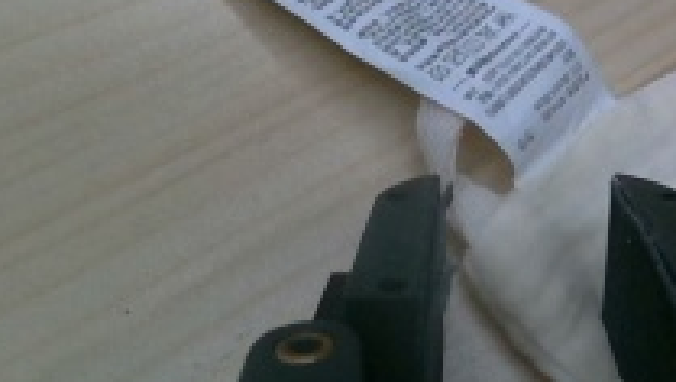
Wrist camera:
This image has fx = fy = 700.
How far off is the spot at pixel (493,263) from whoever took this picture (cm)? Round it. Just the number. 10
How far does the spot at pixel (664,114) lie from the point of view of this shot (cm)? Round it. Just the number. 12
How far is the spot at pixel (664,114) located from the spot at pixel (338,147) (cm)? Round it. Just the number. 6
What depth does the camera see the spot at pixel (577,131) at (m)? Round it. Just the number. 0.11
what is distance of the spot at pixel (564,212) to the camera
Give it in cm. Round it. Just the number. 10
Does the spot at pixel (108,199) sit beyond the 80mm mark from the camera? Yep
